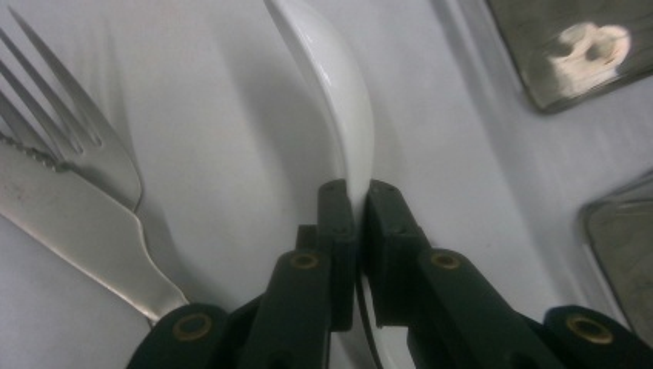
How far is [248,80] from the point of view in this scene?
0.399 ft

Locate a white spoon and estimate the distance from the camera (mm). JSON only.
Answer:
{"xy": [339, 116], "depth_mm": 87}

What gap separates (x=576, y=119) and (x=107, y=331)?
0.197 m

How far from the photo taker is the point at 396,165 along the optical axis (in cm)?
12.7

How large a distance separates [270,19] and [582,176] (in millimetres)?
144

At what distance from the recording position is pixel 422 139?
0.428 ft

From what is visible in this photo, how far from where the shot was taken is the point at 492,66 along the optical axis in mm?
140

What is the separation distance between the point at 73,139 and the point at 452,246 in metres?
0.136

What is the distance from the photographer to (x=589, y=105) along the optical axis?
14.6 centimetres

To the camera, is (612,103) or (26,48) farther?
(612,103)

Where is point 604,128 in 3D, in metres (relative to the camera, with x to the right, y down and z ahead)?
(0.123, -0.025, 0.146)

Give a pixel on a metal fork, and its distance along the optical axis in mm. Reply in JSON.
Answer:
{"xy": [68, 139], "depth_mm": 106}

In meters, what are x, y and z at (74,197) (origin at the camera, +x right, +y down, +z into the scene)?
(-0.074, 0.004, 0.097)

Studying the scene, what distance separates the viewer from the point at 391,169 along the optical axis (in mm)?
127

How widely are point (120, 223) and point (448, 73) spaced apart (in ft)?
0.428

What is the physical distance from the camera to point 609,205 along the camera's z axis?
13.4 cm

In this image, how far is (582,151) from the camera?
143mm

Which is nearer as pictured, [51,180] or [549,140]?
[51,180]

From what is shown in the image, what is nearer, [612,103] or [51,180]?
[51,180]
